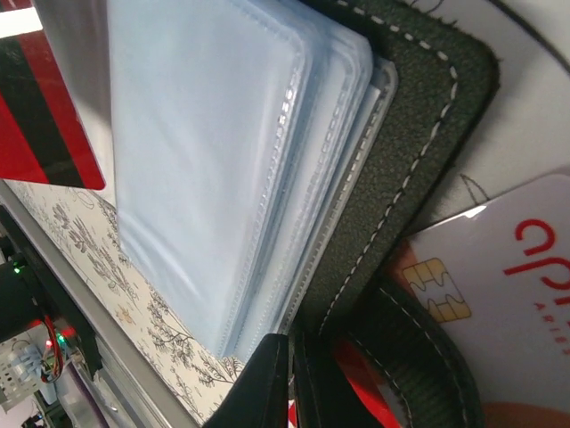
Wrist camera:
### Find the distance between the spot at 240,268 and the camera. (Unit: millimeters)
84 mm

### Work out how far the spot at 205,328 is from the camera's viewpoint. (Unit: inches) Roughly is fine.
4 in

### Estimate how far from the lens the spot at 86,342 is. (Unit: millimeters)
288 mm

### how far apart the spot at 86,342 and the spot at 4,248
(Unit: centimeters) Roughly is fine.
16 cm

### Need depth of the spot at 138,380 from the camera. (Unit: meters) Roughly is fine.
0.24 m

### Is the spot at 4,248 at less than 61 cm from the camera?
Yep

